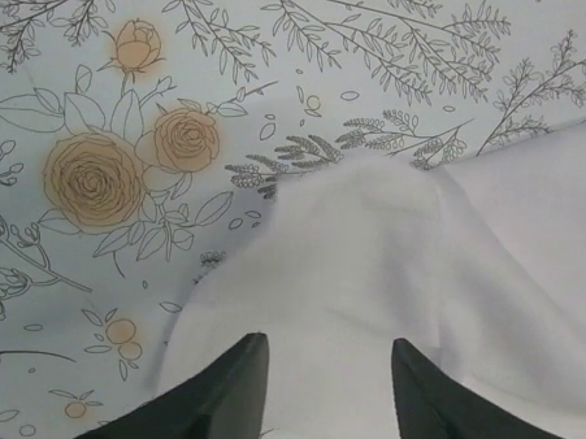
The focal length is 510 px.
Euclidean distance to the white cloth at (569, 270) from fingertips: 17.6 cm
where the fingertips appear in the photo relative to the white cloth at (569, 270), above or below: below
